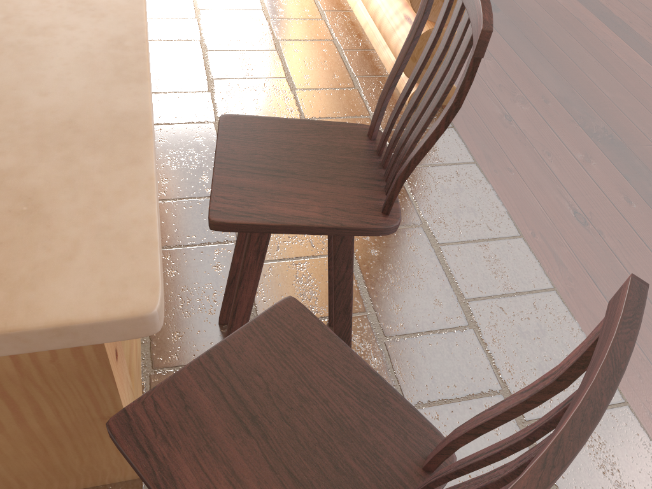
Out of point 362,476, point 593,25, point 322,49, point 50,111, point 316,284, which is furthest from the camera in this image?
point 593,25

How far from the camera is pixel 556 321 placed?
2217mm

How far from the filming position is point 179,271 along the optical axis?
2156 mm

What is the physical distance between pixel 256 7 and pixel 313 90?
3.29 feet

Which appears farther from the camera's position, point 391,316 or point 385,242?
point 385,242

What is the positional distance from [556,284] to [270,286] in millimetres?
1187

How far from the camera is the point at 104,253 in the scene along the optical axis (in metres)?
0.57

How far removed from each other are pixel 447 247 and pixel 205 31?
207 centimetres

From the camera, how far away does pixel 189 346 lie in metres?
1.94

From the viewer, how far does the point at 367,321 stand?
2108 mm

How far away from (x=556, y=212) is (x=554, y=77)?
132 centimetres

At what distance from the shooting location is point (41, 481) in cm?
150

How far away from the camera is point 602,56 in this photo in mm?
3851

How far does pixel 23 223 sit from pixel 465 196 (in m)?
2.31

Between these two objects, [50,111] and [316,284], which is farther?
[316,284]

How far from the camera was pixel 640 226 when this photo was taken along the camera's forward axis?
2677mm

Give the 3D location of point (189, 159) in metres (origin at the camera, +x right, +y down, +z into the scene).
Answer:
(-0.63, -0.39, 2.61)

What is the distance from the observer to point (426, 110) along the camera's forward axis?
3.79ft

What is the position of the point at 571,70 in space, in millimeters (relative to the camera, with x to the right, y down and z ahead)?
(1593, -1130, 3664)

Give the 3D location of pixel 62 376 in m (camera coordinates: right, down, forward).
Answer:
(-0.55, 0.27, 1.17)

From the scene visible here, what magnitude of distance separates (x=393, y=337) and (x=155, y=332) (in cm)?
159

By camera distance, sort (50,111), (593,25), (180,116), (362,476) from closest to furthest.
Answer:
(50,111) < (362,476) < (180,116) < (593,25)

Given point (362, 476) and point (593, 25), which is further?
point (593, 25)
